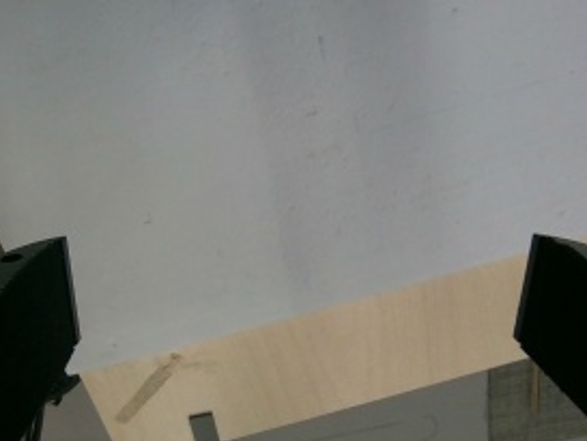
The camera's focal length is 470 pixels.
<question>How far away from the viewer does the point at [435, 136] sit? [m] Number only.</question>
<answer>0.321</answer>
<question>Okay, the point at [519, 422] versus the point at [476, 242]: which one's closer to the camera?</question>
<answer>point at [476, 242]</answer>
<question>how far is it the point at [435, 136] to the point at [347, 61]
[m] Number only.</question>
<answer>0.079</answer>
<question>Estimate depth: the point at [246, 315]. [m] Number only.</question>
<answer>0.338</answer>
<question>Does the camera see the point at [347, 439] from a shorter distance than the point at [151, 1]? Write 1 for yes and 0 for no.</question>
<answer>0</answer>
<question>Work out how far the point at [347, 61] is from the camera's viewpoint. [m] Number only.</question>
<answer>0.295</answer>
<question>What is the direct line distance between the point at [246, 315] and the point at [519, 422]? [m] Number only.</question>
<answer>1.030</answer>
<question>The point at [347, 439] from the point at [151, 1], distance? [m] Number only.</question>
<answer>1.034</answer>
